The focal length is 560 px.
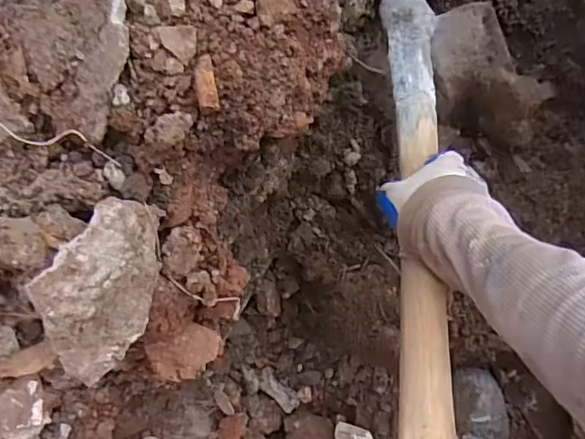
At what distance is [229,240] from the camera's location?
0.561 meters

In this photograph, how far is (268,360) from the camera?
0.787 metres

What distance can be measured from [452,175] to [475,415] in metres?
0.447

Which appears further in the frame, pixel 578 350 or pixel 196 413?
pixel 196 413

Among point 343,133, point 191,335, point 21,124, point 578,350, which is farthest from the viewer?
point 343,133

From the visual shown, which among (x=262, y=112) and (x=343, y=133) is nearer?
(x=262, y=112)

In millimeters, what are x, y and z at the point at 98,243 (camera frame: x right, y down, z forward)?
(-139, 17, 394)

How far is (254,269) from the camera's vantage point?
703 millimetres

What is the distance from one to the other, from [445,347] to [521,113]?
1.102ft

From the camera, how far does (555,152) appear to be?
0.702 meters

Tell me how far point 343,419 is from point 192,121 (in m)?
0.535

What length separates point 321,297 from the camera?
2.330ft

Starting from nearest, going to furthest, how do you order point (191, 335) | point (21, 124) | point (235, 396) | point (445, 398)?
1. point (445, 398)
2. point (21, 124)
3. point (191, 335)
4. point (235, 396)

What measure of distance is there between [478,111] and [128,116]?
449mm

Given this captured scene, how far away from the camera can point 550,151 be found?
706mm

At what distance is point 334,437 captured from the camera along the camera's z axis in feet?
2.550

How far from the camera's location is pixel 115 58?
394mm

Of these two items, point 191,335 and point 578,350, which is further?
point 191,335

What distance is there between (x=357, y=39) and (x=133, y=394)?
517 mm

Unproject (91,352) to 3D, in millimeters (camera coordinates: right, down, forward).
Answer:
(-154, 102, 422)

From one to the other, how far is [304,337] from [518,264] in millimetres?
465

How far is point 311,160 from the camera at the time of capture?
68.3 cm

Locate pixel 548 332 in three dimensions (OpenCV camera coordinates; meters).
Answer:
(0.142, 0.063, 0.321)
